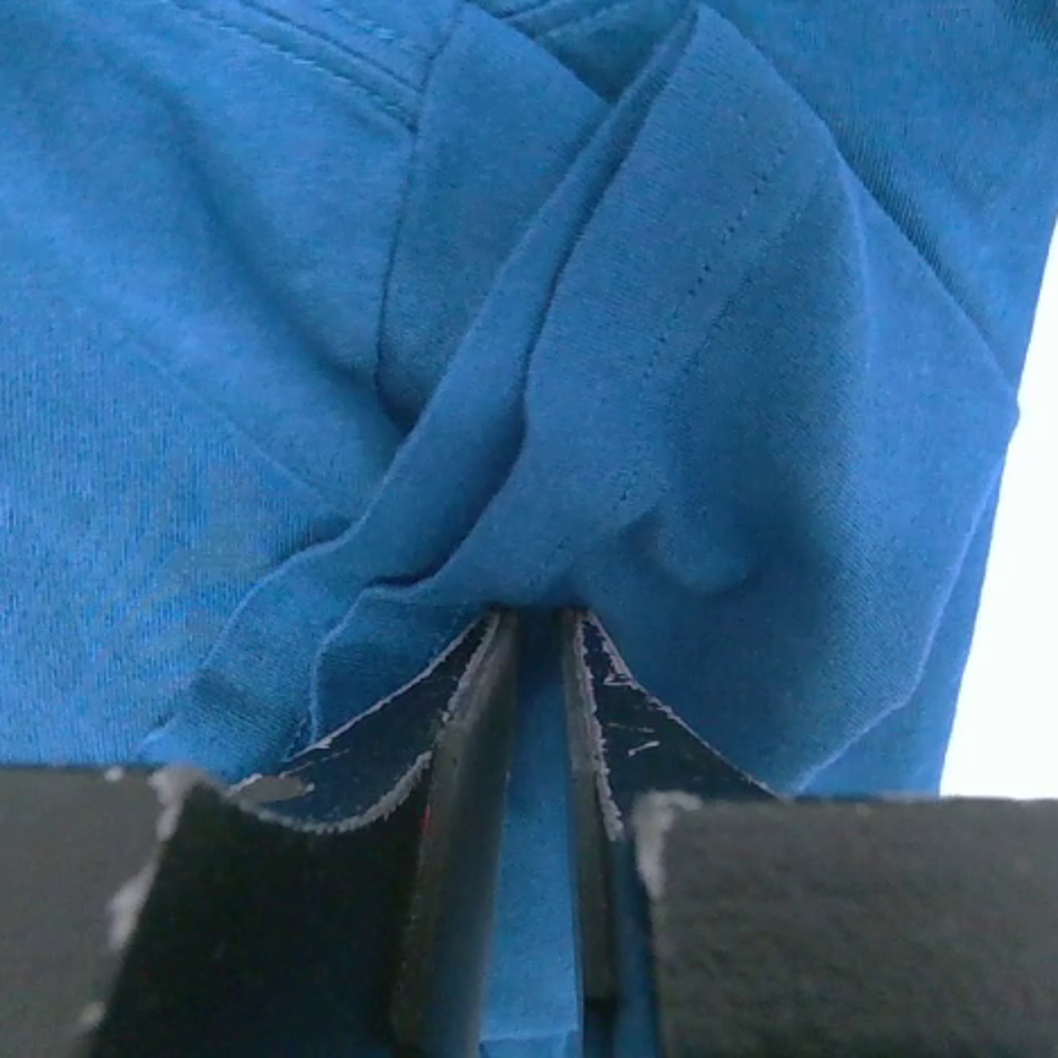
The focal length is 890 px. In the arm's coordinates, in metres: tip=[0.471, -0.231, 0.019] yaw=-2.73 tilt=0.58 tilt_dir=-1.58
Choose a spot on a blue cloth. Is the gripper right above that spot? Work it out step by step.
Blue cloth: pixel (310, 317)
Spot straight below the gripper: (535, 626)
Offset right in the image ~ -0.032 m
Offset up in the image ~ 0.051 m
Image right, in the arm's axes = (cos(yaw), sin(yaw)) = (cos(-2.73), sin(-2.73)) = (-0.916, -0.400)
Image up, in the arm's axes = (-sin(yaw), cos(yaw)) = (0.400, -0.916)
Move = offset right * image right + offset up * image up = -0.032 * (-0.916, -0.400) + 0.051 * (0.400, -0.916) = (0.050, -0.034) m
New position = tip + move = (0.471, -0.231) + (0.050, -0.034) = (0.521, -0.265) m
Distance to move = sqrt(0.050**2 + (-0.034)**2) = 0.060 m
Lined up (within 0.02 m)? 0.060 >= 0.02, so no
